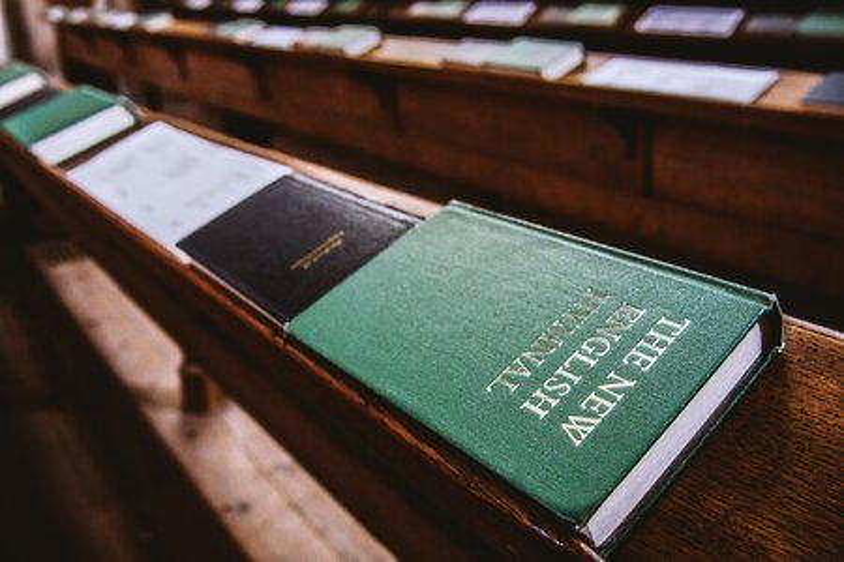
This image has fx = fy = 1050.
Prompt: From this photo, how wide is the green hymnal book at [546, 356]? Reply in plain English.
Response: In reality, the green hymnal book at [546, 356] is 0.102 metres wide.

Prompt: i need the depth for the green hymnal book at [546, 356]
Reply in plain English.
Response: The camera sees the green hymnal book at [546, 356] at a depth of 0.417 metres.

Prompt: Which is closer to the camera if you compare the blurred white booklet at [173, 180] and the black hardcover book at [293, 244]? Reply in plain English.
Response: The nearer to the camera, of the blurred white booklet at [173, 180] and the black hardcover book at [293, 244], is the black hardcover book.

